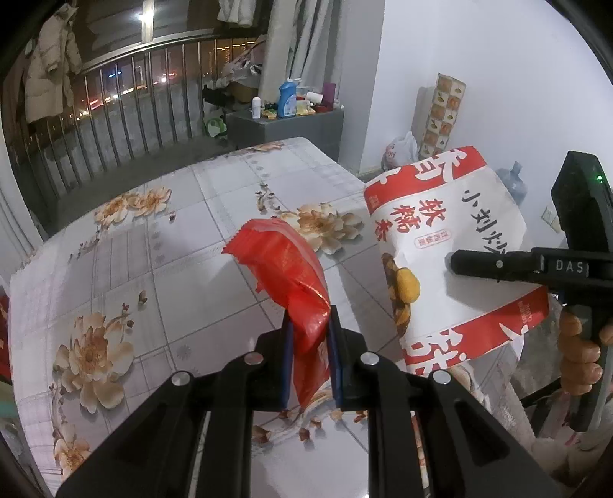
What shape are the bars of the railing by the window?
The railing bars are long, thin and straight.
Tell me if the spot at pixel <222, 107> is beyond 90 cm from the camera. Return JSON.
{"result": true}
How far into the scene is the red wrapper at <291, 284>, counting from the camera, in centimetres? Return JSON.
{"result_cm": 10.9}
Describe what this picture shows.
A black gripper reaches over a table with a floral-patterned cover toward a crumpled red wrapper, while another black gripper on the right holds a red and white package with Chinese characters on it.
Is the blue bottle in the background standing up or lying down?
The blue bottle is standing upright.
